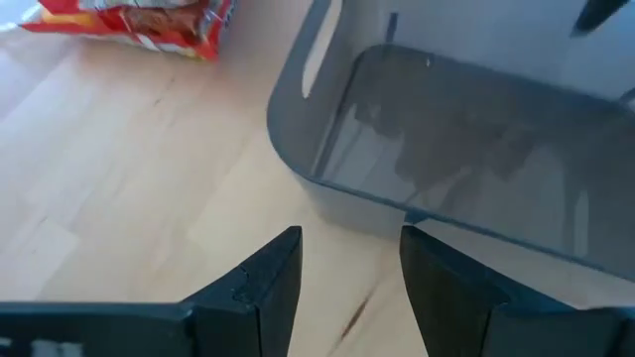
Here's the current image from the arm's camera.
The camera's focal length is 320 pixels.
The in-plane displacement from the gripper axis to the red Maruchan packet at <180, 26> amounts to 8.8 cm left and 7.6 cm up.
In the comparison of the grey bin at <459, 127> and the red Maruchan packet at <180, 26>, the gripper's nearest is the grey bin.
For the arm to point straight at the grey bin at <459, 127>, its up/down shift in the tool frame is 2.1 cm up.
